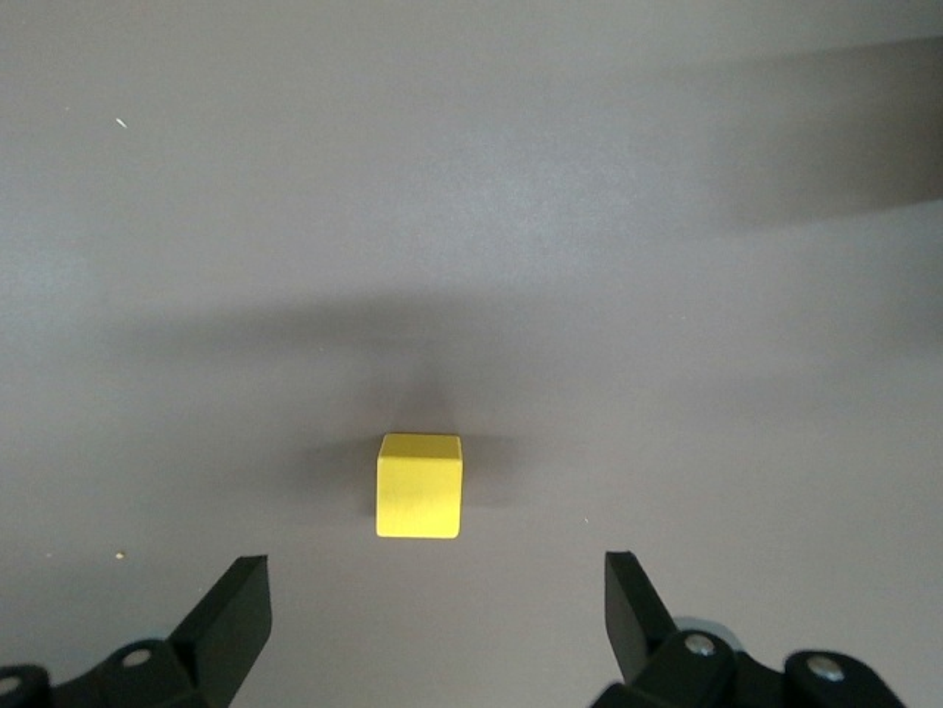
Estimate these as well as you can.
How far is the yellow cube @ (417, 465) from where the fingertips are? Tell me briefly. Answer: 17.3 centimetres away.
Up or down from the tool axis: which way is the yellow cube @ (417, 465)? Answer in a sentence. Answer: You'd move down.
